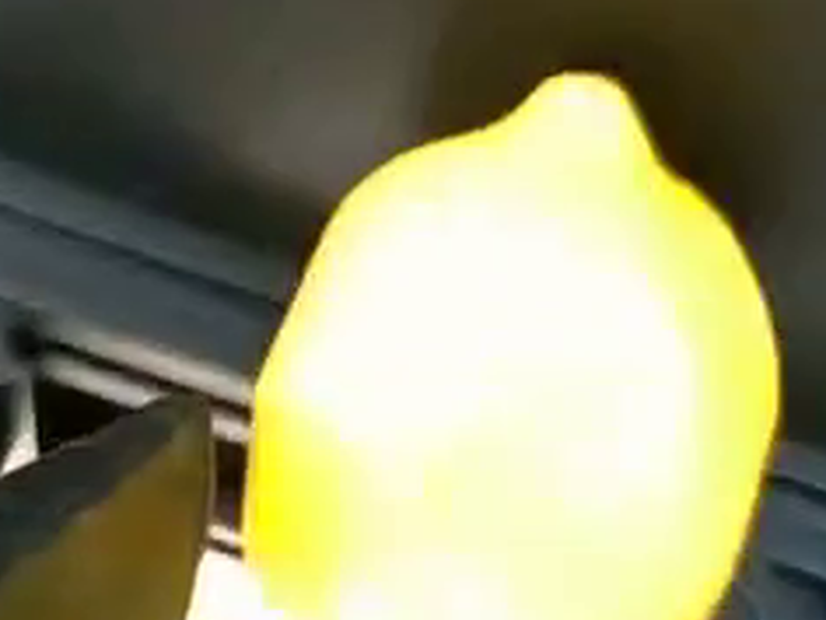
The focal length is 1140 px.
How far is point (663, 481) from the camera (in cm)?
10.4
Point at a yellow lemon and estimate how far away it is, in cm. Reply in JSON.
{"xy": [523, 425], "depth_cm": 10.3}
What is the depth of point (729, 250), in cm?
11.1
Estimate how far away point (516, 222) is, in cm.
10.5
